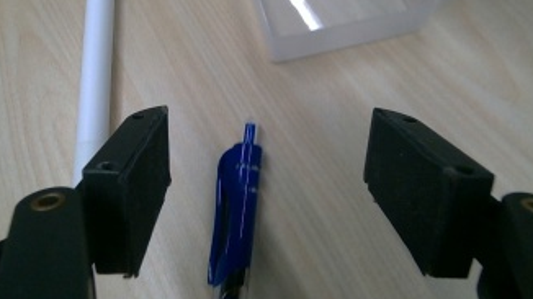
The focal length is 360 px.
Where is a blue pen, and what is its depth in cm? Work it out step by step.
Pixel: (239, 162)
Edge pixels: (217, 209), (254, 213)
Size in pixels = sqrt((254 - 217)^2 + (213 - 209)^2) = 37 px
True size: about 1.4 cm
Depth = focal length * true size / size in pixels = 360 * 1.4 / 37 = 13.6 cm
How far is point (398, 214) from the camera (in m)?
0.084
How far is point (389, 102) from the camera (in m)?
0.147
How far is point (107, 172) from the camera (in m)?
0.067
